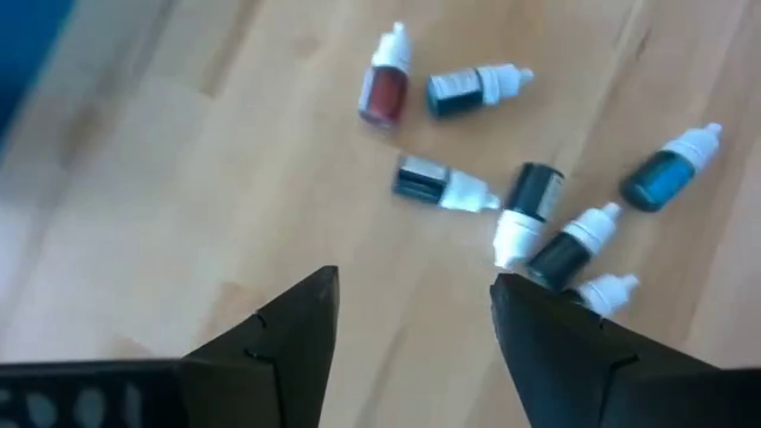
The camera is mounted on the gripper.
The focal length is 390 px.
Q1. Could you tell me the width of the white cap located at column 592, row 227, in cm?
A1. The white cap located at column 592, row 227 has a width of 1.5 centimetres.

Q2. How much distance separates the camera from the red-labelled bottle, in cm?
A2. The range from the camera to the red-labelled bottle is 17.7 centimetres.

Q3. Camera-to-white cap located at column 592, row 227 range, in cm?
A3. Seen from the camera, the white cap located at column 592, row 227 lies at a depth of 16.9 centimetres.

